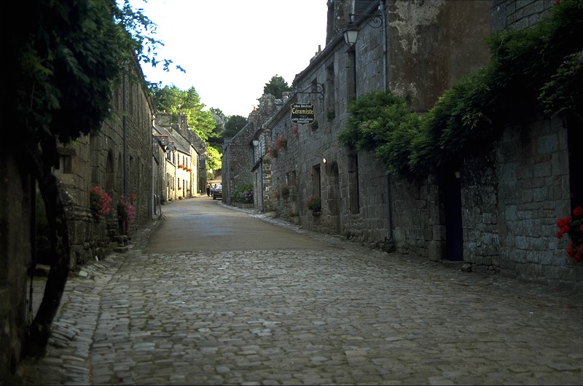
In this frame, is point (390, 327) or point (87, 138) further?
point (87, 138)

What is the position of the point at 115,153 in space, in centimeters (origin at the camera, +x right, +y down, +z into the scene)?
(-425, -96, 1622)

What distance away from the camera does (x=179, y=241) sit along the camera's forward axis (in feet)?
57.3

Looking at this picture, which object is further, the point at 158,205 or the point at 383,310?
the point at 158,205

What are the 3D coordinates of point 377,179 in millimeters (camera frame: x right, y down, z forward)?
(2172, -339, 16875)

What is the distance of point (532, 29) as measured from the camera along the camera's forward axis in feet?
29.9

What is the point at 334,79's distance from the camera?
69.2 feet

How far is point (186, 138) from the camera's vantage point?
7362cm

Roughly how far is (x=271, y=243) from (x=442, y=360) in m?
11.7

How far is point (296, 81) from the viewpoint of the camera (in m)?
25.3

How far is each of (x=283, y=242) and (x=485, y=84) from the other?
826 cm

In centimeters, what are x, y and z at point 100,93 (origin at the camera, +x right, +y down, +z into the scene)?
(-161, -84, 565)

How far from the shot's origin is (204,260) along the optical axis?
43.5ft

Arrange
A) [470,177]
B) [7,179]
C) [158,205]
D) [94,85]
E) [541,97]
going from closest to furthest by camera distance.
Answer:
[7,179]
[94,85]
[541,97]
[470,177]
[158,205]

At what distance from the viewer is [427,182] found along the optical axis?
1375cm

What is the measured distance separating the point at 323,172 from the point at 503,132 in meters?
11.3

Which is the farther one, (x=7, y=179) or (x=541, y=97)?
(x=541, y=97)

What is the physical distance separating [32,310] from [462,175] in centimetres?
842

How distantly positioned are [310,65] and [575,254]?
49.5ft

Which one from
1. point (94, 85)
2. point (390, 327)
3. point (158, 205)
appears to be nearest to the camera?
point (94, 85)

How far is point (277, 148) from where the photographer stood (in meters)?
29.8

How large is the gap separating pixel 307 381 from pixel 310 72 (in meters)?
19.7

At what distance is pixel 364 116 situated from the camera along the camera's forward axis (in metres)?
16.4
